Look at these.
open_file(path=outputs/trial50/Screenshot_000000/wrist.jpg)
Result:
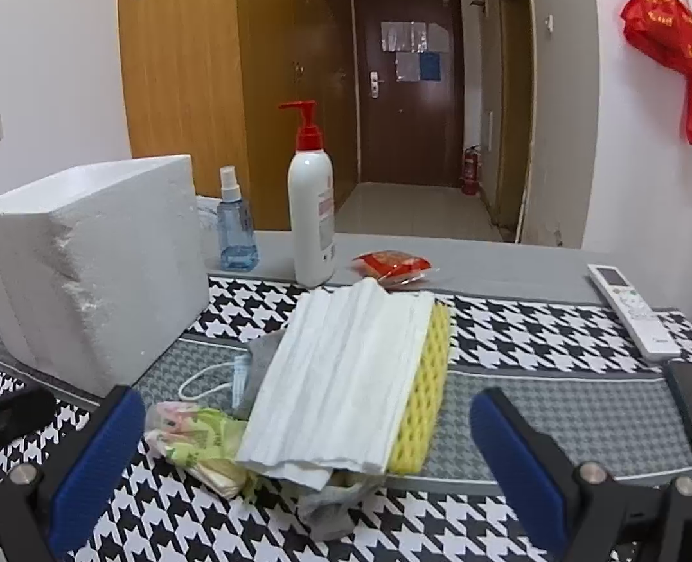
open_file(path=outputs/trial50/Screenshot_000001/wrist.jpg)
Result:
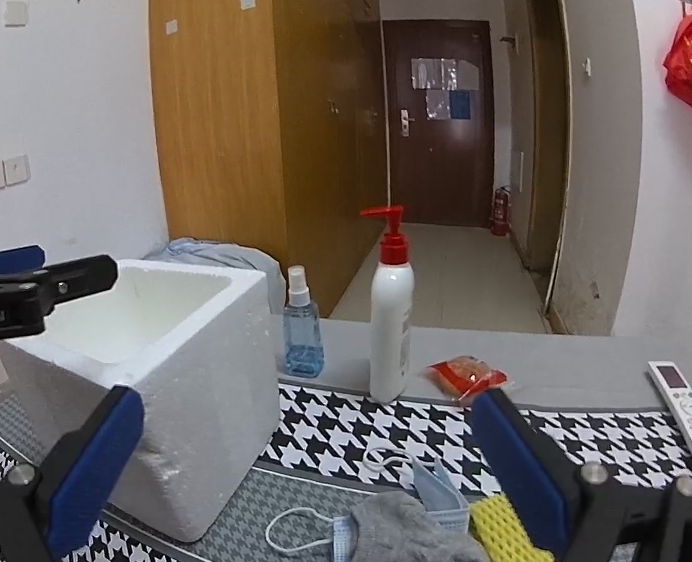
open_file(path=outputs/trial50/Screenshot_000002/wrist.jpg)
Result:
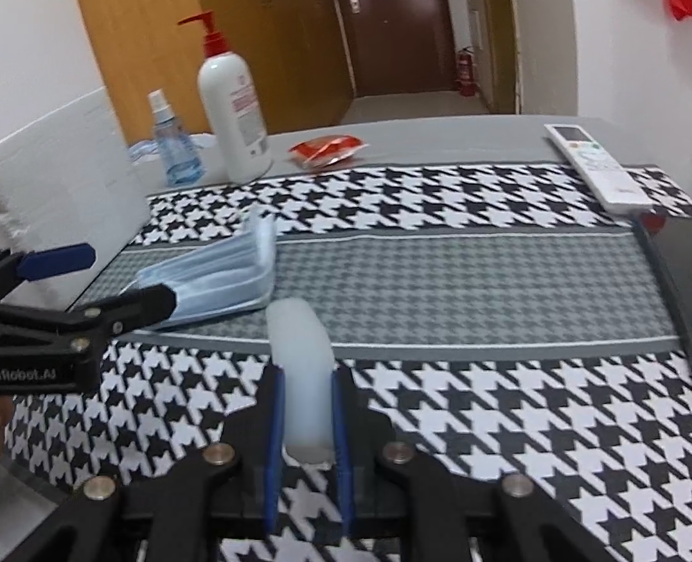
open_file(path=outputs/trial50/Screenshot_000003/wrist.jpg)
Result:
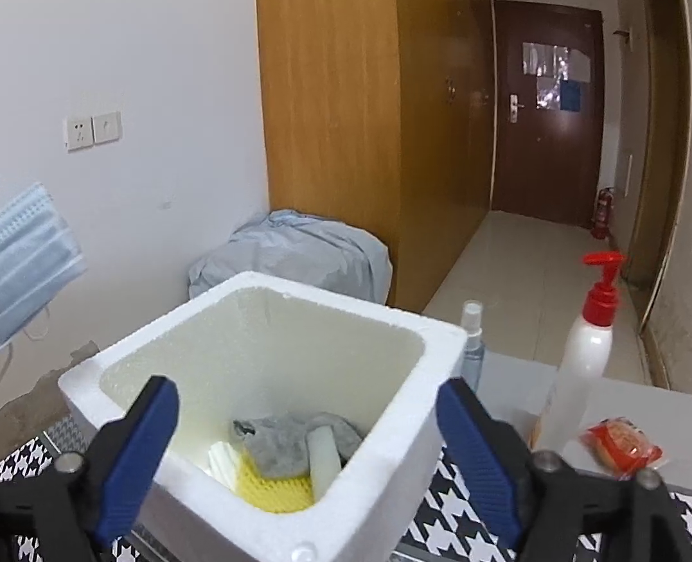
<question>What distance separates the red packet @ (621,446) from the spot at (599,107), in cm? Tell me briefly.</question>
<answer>Just about 358.6cm.</answer>
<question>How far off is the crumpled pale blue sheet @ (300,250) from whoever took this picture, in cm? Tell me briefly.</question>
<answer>Estimated at 135.7cm.</answer>
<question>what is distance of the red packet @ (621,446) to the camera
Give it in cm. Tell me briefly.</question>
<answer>Depth: 28.3cm.</answer>
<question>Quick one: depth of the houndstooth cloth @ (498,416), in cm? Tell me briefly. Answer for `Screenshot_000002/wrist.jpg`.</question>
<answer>About 16.4cm from the camera.</answer>
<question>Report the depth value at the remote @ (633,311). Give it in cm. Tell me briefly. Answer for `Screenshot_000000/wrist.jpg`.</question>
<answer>The depth is 33.7cm.</answer>
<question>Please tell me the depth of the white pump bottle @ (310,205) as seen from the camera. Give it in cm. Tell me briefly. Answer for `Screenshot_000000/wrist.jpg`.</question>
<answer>Roughly 39.4cm.</answer>
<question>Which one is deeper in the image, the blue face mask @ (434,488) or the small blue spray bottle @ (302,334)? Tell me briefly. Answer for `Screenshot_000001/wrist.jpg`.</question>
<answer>The small blue spray bottle, I'd say.</answer>
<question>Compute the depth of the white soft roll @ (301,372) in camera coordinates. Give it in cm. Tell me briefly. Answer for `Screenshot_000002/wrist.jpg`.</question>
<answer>That's 12.6cm.</answer>
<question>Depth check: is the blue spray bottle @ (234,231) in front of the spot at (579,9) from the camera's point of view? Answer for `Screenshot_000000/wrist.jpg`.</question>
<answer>yes</answer>
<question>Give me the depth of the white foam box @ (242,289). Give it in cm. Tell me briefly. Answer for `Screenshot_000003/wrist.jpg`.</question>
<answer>Around 28.3cm.</answer>
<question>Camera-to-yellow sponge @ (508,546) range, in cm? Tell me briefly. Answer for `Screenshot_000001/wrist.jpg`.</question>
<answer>Close to 22.0cm.</answer>
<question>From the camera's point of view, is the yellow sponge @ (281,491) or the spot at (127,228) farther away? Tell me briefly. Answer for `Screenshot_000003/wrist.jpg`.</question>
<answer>The spot at (127,228), it's more distant.</answer>
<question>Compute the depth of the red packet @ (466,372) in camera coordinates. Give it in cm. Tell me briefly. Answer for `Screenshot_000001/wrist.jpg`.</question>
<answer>Roughly 40.8cm from the viewpoint.</answer>
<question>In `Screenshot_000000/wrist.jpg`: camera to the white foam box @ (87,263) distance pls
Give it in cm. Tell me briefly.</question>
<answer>It's 22.6cm away.</answer>
